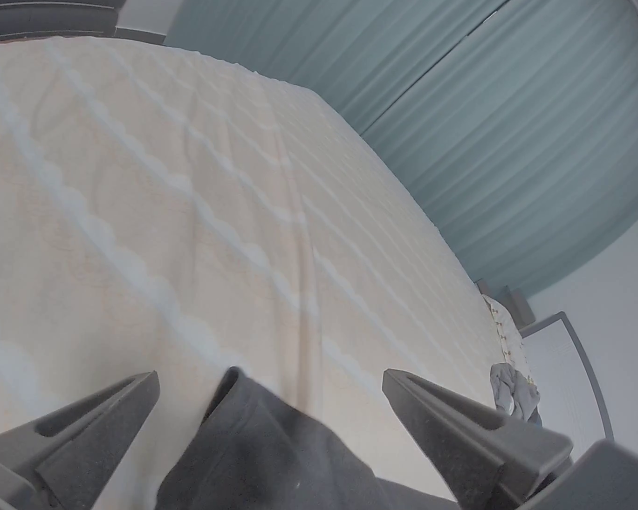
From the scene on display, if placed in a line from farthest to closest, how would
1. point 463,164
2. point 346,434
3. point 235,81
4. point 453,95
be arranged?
point 463,164 > point 453,95 > point 235,81 > point 346,434

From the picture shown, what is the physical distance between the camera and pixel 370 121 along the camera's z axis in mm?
1318

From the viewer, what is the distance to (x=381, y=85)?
1.21 metres

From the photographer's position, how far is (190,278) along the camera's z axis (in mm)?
132

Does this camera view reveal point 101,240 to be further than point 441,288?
No

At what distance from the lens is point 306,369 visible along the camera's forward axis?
15.9 centimetres

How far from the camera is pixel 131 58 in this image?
19.5 cm

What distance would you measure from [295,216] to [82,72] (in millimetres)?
276

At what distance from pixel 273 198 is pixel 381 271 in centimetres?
19.2

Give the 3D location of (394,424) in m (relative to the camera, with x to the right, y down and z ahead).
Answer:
(0.078, 0.159, 0.202)

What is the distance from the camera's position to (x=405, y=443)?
0.20 m

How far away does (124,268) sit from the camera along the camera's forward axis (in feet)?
0.34

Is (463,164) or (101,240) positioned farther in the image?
(463,164)

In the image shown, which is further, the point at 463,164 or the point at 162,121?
the point at 463,164

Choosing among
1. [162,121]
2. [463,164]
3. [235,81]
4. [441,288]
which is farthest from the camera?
[463,164]

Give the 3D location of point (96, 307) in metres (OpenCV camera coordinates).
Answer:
(-0.105, 0.025, 0.084)

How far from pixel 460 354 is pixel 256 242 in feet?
1.60

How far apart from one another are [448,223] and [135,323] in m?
1.69

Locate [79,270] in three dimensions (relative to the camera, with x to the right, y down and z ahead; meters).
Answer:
(-0.119, 0.007, 0.084)

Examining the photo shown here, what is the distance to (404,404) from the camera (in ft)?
0.24

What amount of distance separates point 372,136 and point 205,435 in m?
1.53

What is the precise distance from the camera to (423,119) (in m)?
1.24

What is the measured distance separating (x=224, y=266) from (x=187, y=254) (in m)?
0.03
